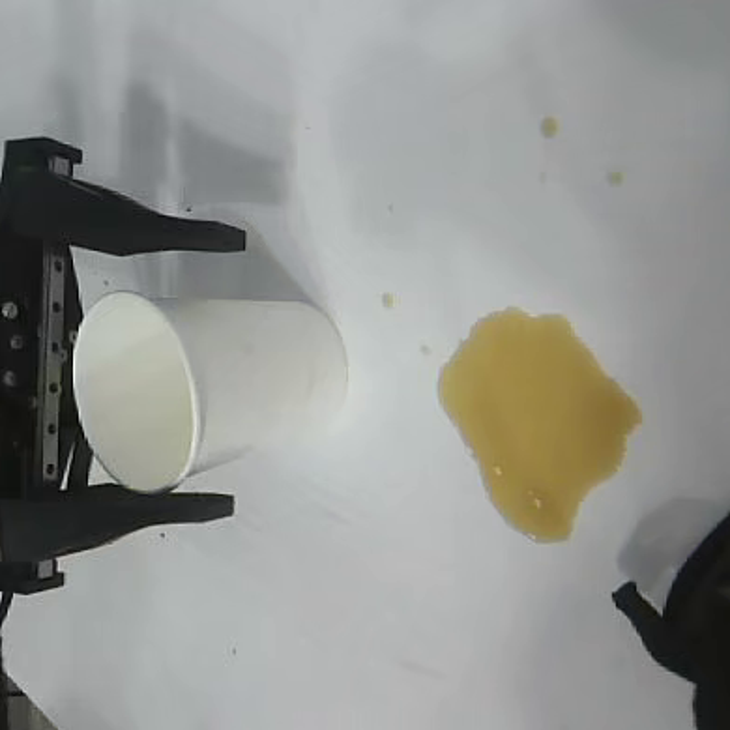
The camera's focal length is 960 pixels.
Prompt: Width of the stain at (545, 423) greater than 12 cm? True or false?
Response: false

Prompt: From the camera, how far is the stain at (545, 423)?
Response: ~0.301 m

